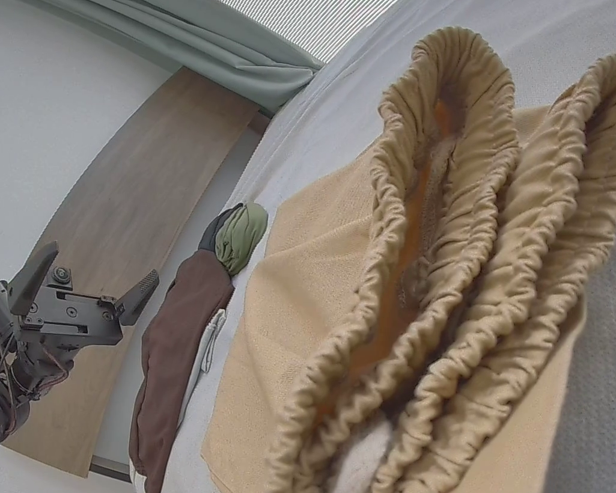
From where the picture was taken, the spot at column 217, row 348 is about 38.2 centimetres away.
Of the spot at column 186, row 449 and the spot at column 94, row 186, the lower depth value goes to the spot at column 186, row 449.
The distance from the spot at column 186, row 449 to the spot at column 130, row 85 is 139.7 centimetres.
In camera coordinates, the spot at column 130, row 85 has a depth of 119.2 centimetres.
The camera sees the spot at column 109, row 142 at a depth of 103.4 centimetres.
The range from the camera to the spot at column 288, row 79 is 120.8 centimetres.
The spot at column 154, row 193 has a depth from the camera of 104.7 centimetres.
